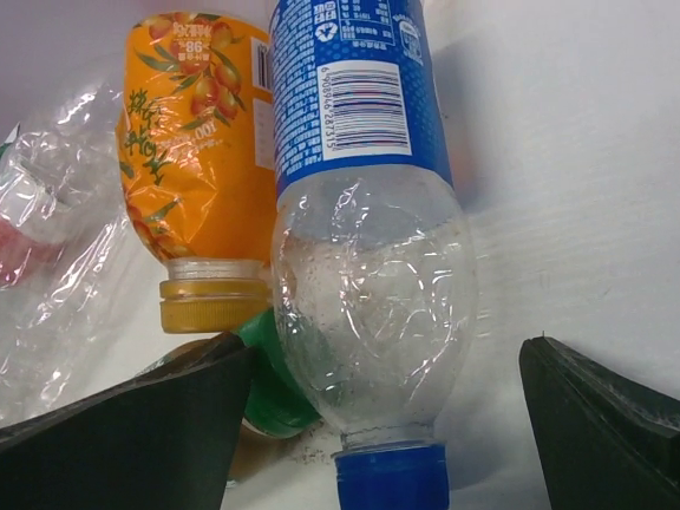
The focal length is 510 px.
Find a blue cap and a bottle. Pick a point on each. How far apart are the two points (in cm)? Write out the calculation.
Blue cap: at (391, 477), depth ≈ 12.6 cm
Bottle: at (373, 260), depth ≈ 14.3 cm
Difference across the image ≈ 5.5 cm
Depth difference = 14.3 - 12.6 = 1.7 cm
Distance = √(difference across the image² + depth difference²) = √(5.5² + 1.7²) = 5.8 cm
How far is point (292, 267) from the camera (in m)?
0.143
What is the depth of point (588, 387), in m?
0.102
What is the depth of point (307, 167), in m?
0.145
